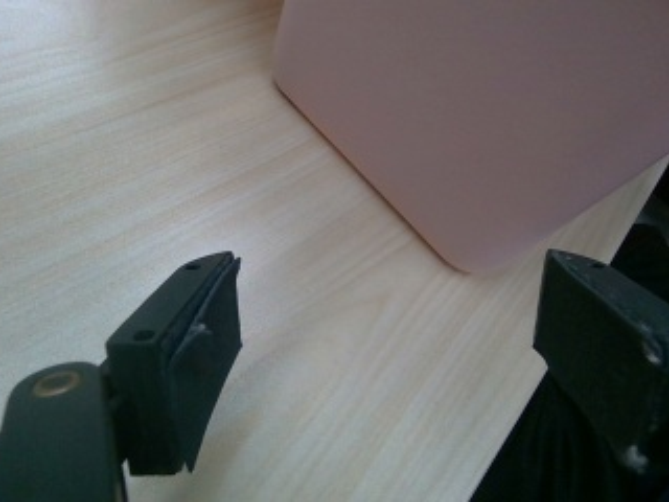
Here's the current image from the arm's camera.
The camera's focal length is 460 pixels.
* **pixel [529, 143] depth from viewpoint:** 0.15 m
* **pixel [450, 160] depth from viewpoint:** 0.18 m
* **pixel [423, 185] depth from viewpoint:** 0.19 m
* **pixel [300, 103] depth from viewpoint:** 0.22 m
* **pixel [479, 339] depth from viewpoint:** 0.20 m
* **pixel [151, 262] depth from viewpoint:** 0.16 m
